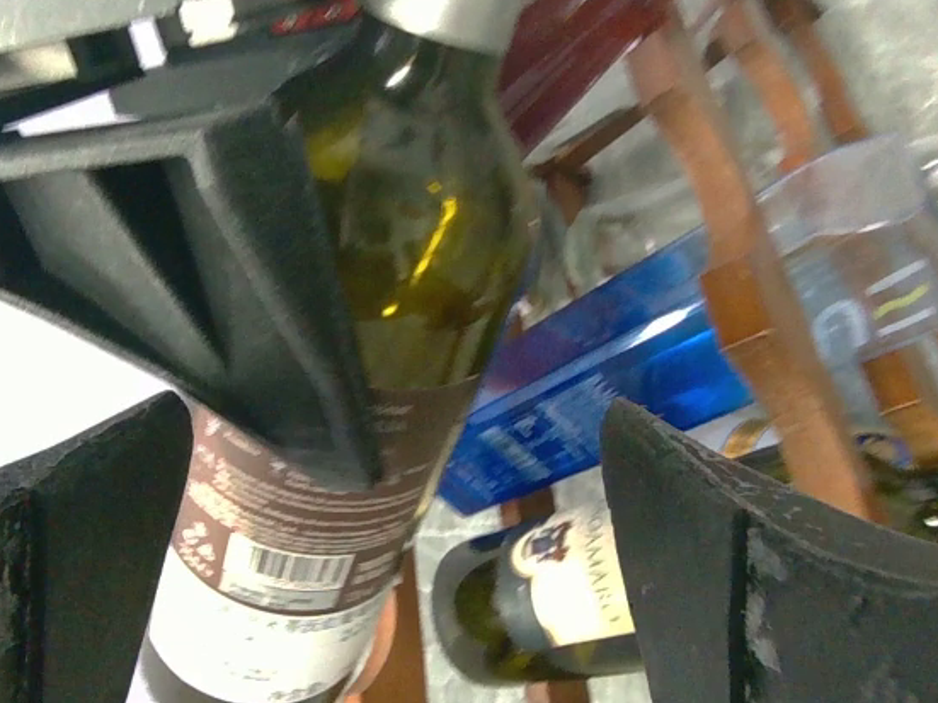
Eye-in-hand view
Centering the tool tip on the bottle at (x=419, y=283) calls for a sideways translation of 0.5 centimetres right.
